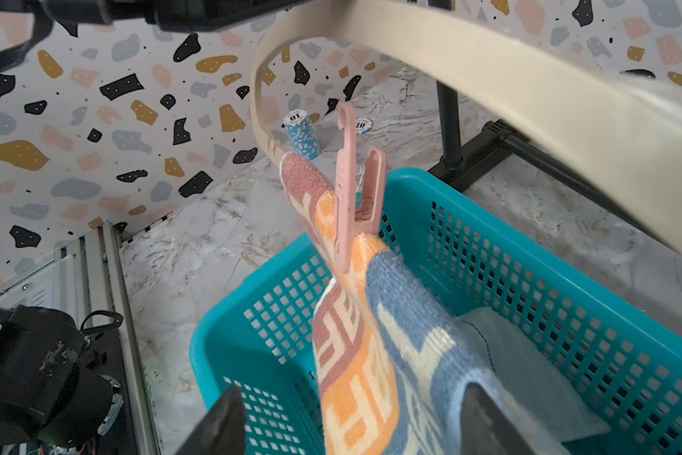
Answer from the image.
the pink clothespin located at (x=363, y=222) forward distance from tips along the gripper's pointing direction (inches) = 3.5
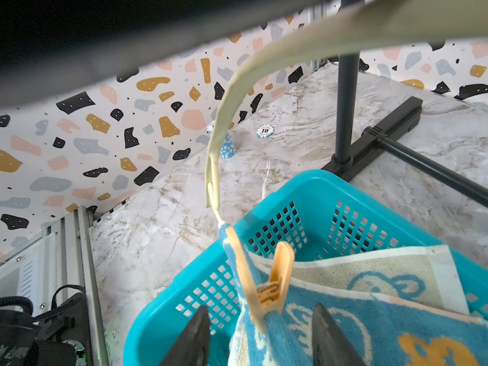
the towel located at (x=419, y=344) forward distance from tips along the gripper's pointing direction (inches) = 1.3
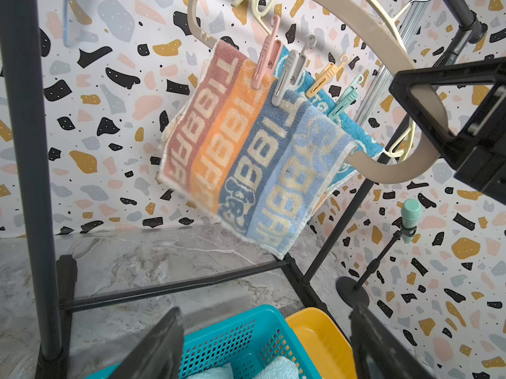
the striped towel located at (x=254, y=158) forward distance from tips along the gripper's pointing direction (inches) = 8.4
